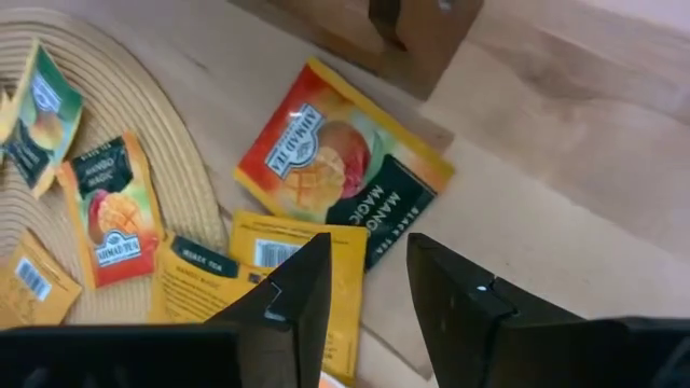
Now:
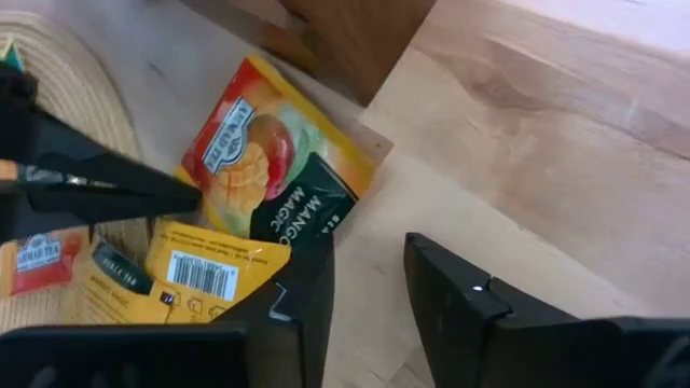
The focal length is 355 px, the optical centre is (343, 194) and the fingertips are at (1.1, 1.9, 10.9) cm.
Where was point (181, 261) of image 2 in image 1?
[266, 247]
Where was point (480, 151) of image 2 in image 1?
[537, 138]
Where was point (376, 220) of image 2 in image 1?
[452, 210]
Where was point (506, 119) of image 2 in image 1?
[560, 107]
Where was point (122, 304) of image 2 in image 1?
[213, 287]
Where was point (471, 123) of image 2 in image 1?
[527, 112]
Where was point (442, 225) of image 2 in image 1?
[513, 212]
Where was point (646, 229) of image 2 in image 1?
out of view
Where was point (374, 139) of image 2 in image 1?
[435, 131]
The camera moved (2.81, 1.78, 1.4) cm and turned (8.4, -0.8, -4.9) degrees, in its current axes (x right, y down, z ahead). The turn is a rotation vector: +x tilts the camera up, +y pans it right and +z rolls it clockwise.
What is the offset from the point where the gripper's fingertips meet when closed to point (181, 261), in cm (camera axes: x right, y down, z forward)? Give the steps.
Same point in image 1: (266, 247)
Lens distortion: small
With the camera's turn undone = (266, 247) rotated by (-8.4, 0.8, 4.9) degrees = (262, 295)
Shift in x = 262 - 181 = 81 px
Pixels from centre = 262 - 343 = -81 px
Depth = (focal length * move right - pixels from centre * move ahead) / shift = (355 * 2.81 - (-81) * 1.4) / 81 = (997.55 - (-113.4)) / 81 = 1110.95 / 81 = 13.7 cm
Right of the camera = (x - centre x) * depth / focal length = (181 - 343) * 13.7 / 355 = -6.3 cm
Down from the camera = (y - centre y) * depth / focal length = (261 - 194) * 13.7 / 355 = 2.6 cm
Offset = (right, down, depth) - fingertips = (-6.3, 2.6, 13.7) - (1.1, 1.9, 10.9) = (-7.4, 0.7, 2.8) cm
Would the fingertips close on that exact spot? no
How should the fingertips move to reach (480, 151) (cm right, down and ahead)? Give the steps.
Same point in image 1: (537, 138)
Lens distortion: small
With the camera's turn undone = (537, 138) rotated by (-8.4, 0.8, 4.9) degrees = (544, 207)
Shift in x = 544 - 480 = 64 px
Pixels from centre = 544 - 343 = 201 px
Depth = (focal length * move right - pixels from centre * move ahead) / shift = (355 * 2.81 - 201 * 1.4) / 64 = (997.55 - 281.4) / 64 = 716.15 / 64 = 11.2 cm
Right of the camera = (x - centre x) * depth / focal length = (480 - 343) * 11.2 / 355 = 4.3 cm
Down from the camera = (y - centre y) * depth / focal length = (151 - 194) * 11.2 / 355 = -1.4 cm
Offset = (right, down, depth) - fingertips = (4.3, -1.4, 11.2) - (1.1, 1.9, 10.9) = (3.2, -3.3, 0.3) cm
Would the fingertips close on that exact spot? no
